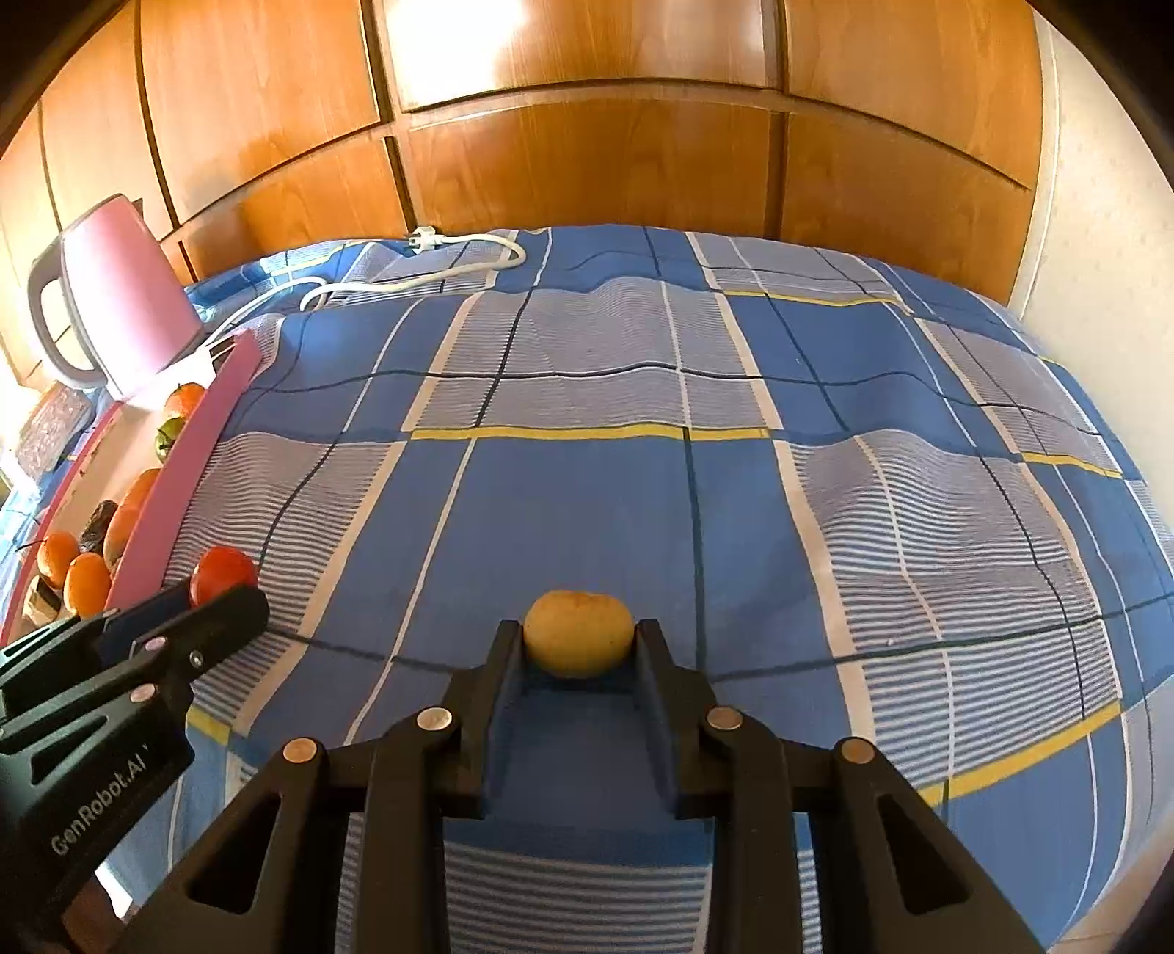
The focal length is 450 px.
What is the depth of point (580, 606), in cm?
11.2
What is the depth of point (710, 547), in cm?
14.3
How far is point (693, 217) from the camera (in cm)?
37.6
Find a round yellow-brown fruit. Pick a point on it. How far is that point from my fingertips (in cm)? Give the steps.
Where the fingertips would meet: at (579, 636), depth ≈ 12.9 cm
Round yellow-brown fruit: at (577, 634), depth ≈ 10.8 cm
Ahead = object depth - fingertip depth = 10.8 - 12.9 = -2.1 cm
Right of the fingertips ≈ -0.1 cm
Down from the fingertips ≈ -0.7 cm
Distance = √(ahead² + right² + down²) = √((-2.1)² + (-0.1)² + (-0.7)²) = 2.2 cm
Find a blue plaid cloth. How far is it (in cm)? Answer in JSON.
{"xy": [866, 511], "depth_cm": 14.2}
